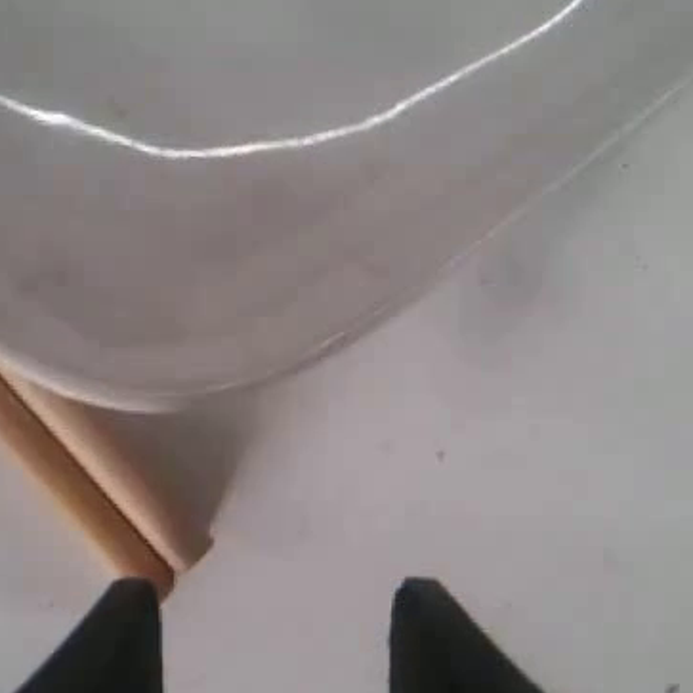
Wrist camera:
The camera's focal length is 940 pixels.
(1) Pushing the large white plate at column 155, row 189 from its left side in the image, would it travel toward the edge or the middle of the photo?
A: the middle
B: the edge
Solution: A
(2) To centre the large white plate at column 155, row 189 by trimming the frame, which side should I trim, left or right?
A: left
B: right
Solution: B
